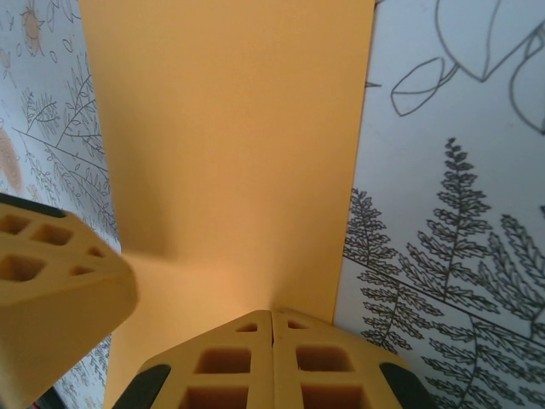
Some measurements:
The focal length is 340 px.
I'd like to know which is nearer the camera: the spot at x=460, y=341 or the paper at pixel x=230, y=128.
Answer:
The spot at x=460, y=341 sits closer.
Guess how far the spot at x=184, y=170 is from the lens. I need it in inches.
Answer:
3.9 in or so.
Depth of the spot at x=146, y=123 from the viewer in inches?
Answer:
About 4.2 in.
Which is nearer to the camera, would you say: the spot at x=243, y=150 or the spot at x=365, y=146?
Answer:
The spot at x=365, y=146.
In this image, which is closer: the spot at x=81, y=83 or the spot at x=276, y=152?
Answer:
The spot at x=276, y=152, I think.
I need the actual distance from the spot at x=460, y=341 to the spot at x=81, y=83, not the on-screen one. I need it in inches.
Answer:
Best guess: 5.7 in.
